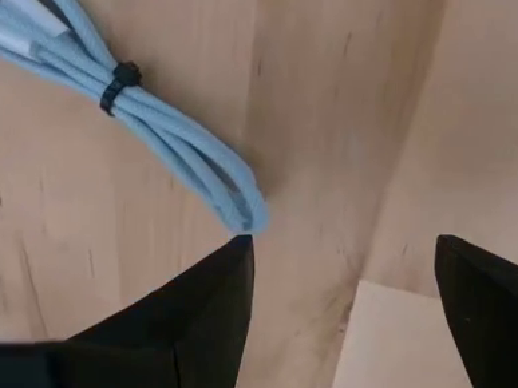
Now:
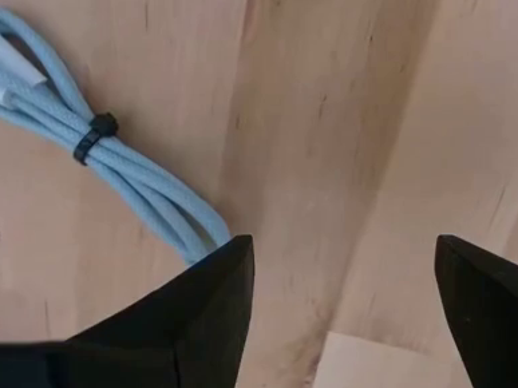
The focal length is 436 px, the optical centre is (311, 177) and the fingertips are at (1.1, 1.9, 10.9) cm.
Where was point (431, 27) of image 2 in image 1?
out of view
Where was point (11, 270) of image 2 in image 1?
[56, 221]
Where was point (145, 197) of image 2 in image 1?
[171, 146]
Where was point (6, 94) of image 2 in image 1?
[32, 47]
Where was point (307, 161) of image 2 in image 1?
[333, 103]
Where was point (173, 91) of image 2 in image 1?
[194, 36]
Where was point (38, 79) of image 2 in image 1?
[60, 30]
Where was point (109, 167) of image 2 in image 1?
[135, 117]
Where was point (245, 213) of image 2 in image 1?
[271, 159]
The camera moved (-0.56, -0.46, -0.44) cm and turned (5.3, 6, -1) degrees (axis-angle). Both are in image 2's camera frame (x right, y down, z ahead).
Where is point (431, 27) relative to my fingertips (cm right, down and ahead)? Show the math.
In image 1: out of view, so can't triangulate
Depth by eye ~ 11.7 cm
Right of the camera = (x - centre x) * depth / focal length = (431 - 311) * 11.7 / 436 = 3.2 cm
Down from the camera = (y - centre y) * depth / focal length = (27 - 177) * 11.7 / 436 = -4.0 cm
From the fingertips = (right, down, depth) - fingertips = (3.2, -4.0, 11.7) - (1.1, 1.9, 10.9) = (2.1, -5.9, 0.8) cm
Would closing now pinch that exact spot? no
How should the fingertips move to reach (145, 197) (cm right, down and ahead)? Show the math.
In image 1: (171, 146)
Lens distortion: small
Without the rotation = (171, 146) rotated by (-5.3, -6, 1) degrees = (119, 183)
Shift in x = 119 - 145 = -26 px
Pixels from centre = 119 - 311 = -192 px
Depth = (focal length * move right - pixels from centre * move ahead) / shift = (436 * (-0.56) - (-192) * (-0.44)) / (-26) = (-244.16 - 84.48) / (-26) = -328.64 / (-26) = 12.6 cm
Right of the camera = (x - centre x) * depth / focal length = (145 - 311) * 12.6 / 436 = -4.8 cm
Down from the camera = (y - centre y) * depth / focal length = (197 - 177) * 12.6 / 436 = 0.6 cm
From the fingertips = (right, down, depth) - fingertips = (-4.8, 0.6, 12.6) - (1.1, 1.9, 10.9) = (-5.9, -1.3, 1.7) cm
Would closing now pinch that exact spot? no
